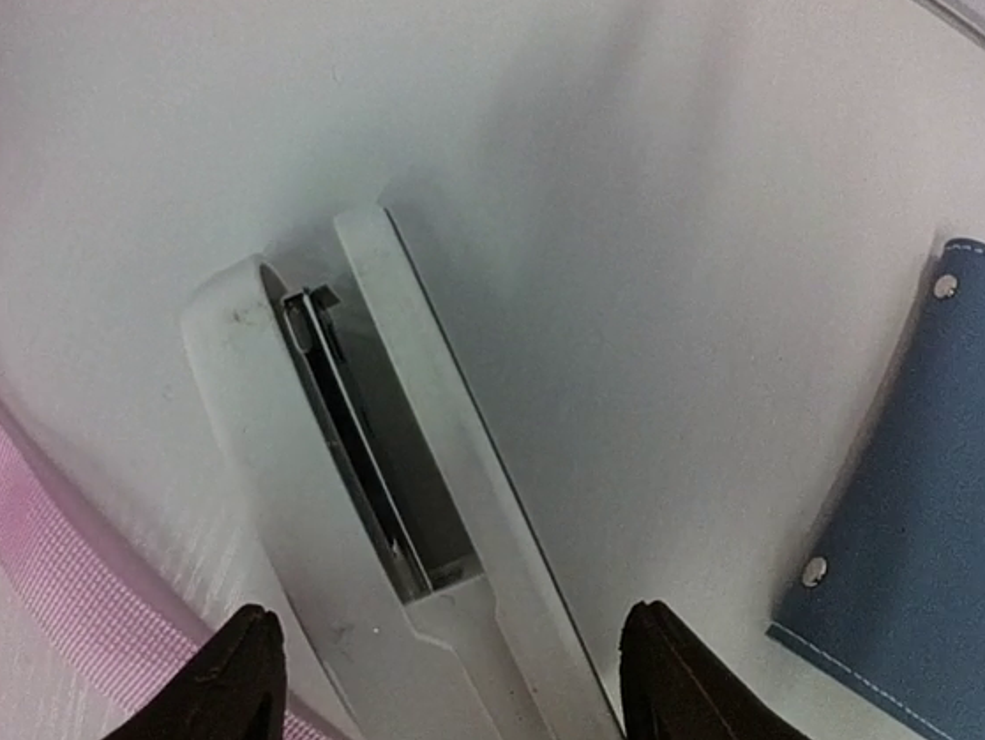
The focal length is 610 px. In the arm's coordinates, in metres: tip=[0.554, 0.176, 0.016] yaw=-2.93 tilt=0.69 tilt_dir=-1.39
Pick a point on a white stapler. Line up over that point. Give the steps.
White stapler: at (390, 504)
Spot straight below the gripper: (468, 611)
Error right in the picture ≈ -0.014 m
Error up in the picture ≈ 0.022 m
Picture right, in the arm's axes = (cos(yaw), sin(yaw)) = (cos(-2.93), sin(-2.93)) = (-0.978, -0.210)
Picture up, in the arm's axes = (-sin(yaw), cos(yaw)) = (0.210, -0.978)
Move = error right * picture right + error up * picture up = -0.014 * (-0.978, -0.210) + 0.022 * (0.210, -0.978) = (0.018, -0.019) m
New position = tip + move = (0.554, 0.176) + (0.018, -0.019) = (0.572, 0.157) m
Length of the move = sqrt(0.018^2 + (-0.019)^2) = 0.026 m
Lined up before the move (within 0.02 m)? 0.026 >= 0.02, so no
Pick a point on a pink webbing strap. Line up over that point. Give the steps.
Pink webbing strap: at (30, 504)
Spot straight below the gripper: (468, 611)
Error right in the picture ≈ -0.099 m
Error up in the picture ≈ 0.015 m
Picture right, in the arm's axes = (cos(yaw), sin(yaw)) = (cos(-2.93), sin(-2.93)) = (-0.978, -0.210)
Picture up, in the arm's axes = (-sin(yaw), cos(yaw)) = (0.210, -0.978)
Move = error right * picture right + error up * picture up = -0.099 * (-0.978, -0.210) + 0.015 * (0.210, -0.978) = (0.100, 0.006) m
New position = tip + move = (0.554, 0.176) + (0.100, 0.006) = (0.654, 0.182) m
Length of the move = sqrt(0.100^2 + 0.006^2) = 0.100 m
Lined up before the move (within 0.02 m)? 0.100 >= 0.02, so no
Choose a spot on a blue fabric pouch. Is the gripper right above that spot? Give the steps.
Blue fabric pouch: at (939, 486)
Spot straight below the gripper: (468, 611)
Error right in the picture ≈ 0.098 m
Error up in the picture ≈ 0.018 m
Picture right, in the arm's axes = (cos(yaw), sin(yaw)) = (cos(-2.93), sin(-2.93)) = (-0.978, -0.210)
Picture up, in the arm's axes = (-sin(yaw), cos(yaw)) = (0.210, -0.978)
Move = error right * picture right + error up * picture up = 0.098 * (-0.978, -0.210) + 0.018 * (0.210, -0.978) = (-0.092, -0.038) m
New position = tip + move = (0.554, 0.176) + (-0.092, -0.038) = (0.462, 0.138) m
Length of the move = sqrt((-0.092)^2 + (-0.038)^2) = 0.100 m
Lined up (within 0.02 m)? 0.100 >= 0.02, so no
